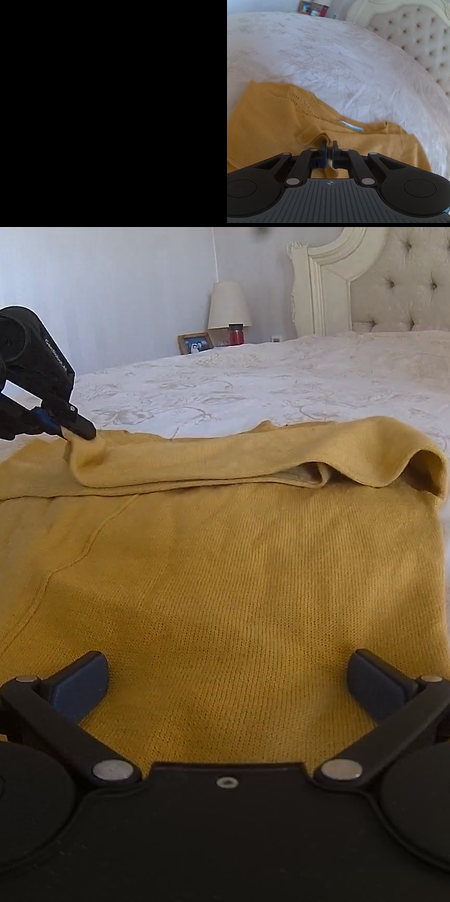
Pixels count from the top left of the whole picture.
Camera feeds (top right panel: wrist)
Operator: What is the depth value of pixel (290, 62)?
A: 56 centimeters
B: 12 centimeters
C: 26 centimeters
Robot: C
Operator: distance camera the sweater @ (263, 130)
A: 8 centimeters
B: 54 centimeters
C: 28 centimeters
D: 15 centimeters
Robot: D
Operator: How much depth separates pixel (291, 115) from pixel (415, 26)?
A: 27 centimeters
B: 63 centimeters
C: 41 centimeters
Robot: B
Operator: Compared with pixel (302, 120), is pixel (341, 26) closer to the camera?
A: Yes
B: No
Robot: B
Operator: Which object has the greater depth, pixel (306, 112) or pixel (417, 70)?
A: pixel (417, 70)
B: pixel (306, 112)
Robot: A
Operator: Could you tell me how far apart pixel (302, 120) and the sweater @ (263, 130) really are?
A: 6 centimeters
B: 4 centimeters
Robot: A
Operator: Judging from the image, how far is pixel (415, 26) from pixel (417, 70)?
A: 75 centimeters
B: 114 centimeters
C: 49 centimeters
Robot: C
